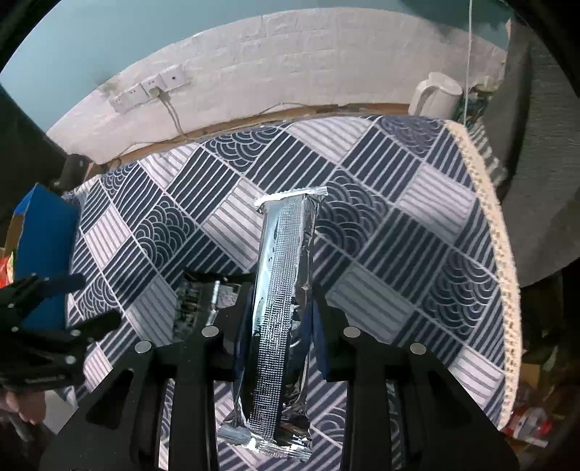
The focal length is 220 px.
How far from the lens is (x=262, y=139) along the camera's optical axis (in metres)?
0.240

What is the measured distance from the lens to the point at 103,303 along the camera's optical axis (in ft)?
0.711

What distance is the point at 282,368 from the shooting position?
8.1 cm

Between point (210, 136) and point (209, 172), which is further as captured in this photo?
point (210, 136)

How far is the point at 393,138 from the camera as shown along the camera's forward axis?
22.2cm

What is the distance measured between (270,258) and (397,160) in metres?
0.198

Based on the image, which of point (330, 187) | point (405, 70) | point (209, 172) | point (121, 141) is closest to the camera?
point (330, 187)

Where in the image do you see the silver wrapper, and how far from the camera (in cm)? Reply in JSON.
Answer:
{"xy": [281, 308], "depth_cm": 9.7}

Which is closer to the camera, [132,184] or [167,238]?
[167,238]

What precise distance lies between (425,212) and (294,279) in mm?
175

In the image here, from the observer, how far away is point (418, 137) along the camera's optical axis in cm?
21.6

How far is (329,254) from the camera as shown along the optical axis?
20.8cm

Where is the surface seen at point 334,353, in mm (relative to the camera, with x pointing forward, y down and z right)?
(68, 41, 19)

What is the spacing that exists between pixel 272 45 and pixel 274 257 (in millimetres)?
678

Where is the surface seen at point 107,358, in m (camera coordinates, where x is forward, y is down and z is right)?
(0.189, 0.159, -0.223)

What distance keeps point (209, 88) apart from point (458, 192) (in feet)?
2.496

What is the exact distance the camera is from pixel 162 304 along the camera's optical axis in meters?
0.215

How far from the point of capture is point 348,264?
0.201 m
